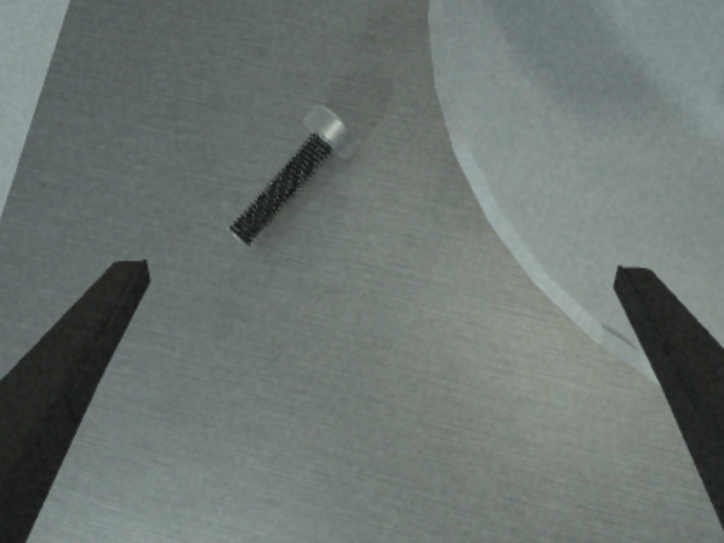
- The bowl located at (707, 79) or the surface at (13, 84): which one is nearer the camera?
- It's the bowl located at (707, 79).
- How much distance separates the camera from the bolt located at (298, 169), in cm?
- Approximately 17.0 cm.
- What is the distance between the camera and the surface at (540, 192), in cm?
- The surface at (540, 192) sits about 15.4 cm away.
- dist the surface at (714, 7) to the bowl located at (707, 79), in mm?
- It comes to 19 mm.
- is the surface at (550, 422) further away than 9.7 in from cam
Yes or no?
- no
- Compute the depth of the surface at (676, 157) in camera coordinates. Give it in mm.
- About 167 mm.
